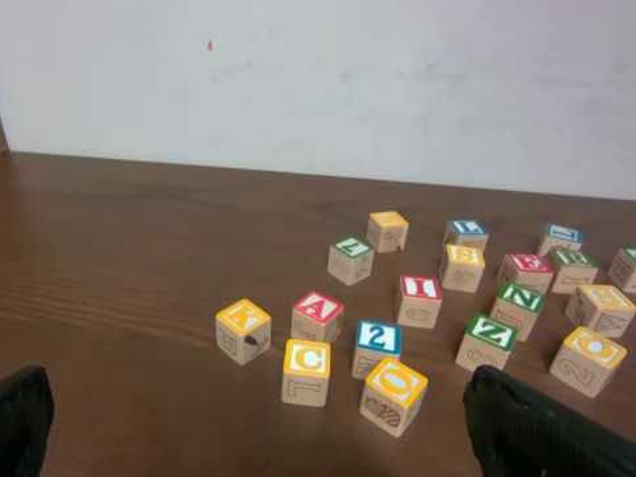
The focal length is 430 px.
What's the grasp width for the green-faced cube at (350, 252)? Tell me briefly.
Looks like 38 mm.
Find the distance between the green-faced cube at (350, 252) and the camera. Tell me briefly.
389 mm or so.
